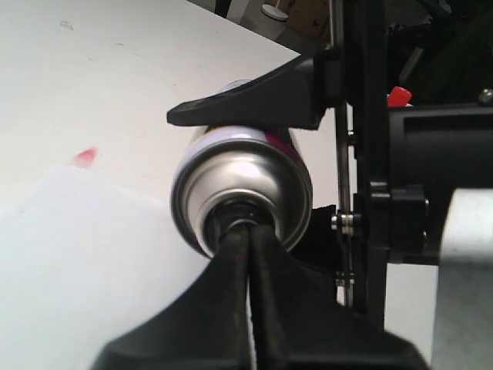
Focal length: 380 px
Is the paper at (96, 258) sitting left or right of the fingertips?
left

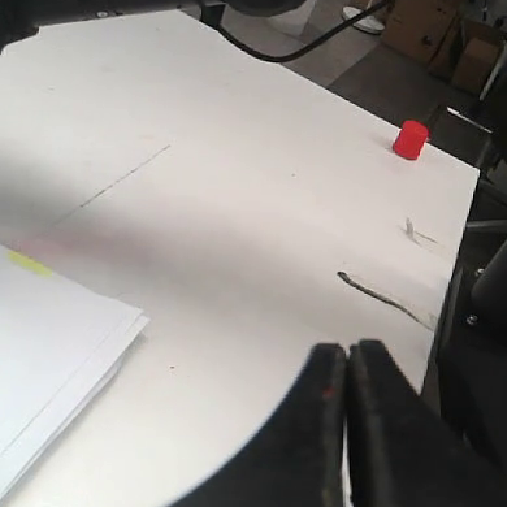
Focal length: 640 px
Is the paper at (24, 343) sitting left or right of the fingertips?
left

